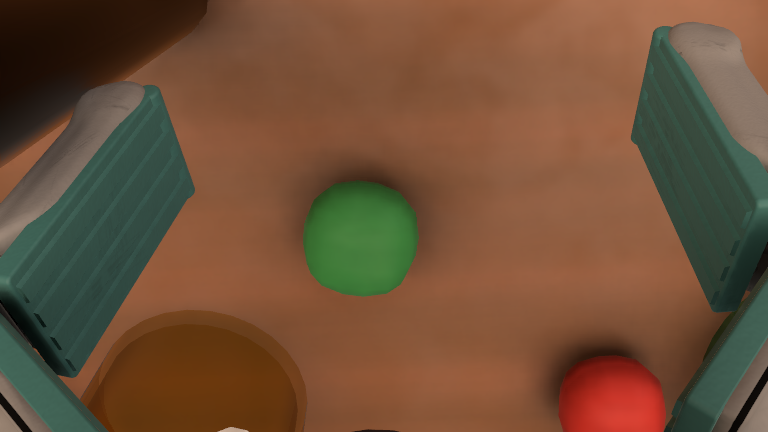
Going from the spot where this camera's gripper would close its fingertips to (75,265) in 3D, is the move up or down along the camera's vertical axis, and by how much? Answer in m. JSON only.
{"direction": "down", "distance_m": 0.028}

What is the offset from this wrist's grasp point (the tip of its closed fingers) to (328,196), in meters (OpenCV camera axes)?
(-0.016, 0.015, 0.074)

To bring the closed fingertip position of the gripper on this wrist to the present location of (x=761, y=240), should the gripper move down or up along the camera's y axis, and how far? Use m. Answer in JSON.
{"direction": "down", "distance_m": 0.024}

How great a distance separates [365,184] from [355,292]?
3.2 cm

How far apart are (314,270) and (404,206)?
32 mm

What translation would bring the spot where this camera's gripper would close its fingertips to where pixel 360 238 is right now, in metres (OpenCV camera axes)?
(-0.007, 0.027, 0.067)

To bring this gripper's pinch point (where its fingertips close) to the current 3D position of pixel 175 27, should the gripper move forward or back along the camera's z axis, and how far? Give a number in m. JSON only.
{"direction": "forward", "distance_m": 0.040}

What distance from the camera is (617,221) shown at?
0.23 meters

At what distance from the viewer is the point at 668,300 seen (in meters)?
0.24

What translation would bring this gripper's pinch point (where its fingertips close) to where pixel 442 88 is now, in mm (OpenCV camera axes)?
(17, -17, 80)

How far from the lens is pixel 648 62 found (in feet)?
0.42

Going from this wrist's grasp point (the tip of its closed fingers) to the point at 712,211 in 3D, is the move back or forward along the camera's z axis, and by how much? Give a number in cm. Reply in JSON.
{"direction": "back", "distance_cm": 2.8}

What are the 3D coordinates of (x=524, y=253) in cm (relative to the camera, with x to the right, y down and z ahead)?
(4.6, 1.2, 23.6)

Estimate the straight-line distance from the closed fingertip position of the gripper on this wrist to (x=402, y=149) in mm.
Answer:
87

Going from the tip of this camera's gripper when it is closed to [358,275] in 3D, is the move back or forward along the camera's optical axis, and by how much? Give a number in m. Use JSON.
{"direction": "forward", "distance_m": 0.071}

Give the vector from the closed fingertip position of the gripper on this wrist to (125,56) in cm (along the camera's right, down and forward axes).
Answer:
(-5.0, -1.0, 0.6)

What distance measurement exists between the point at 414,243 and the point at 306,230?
0.03 meters

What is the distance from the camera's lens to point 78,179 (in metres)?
0.11

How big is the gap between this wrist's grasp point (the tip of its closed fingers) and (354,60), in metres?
0.08

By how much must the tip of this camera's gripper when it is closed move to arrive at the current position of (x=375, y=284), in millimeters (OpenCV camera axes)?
(-3, 40, 74)
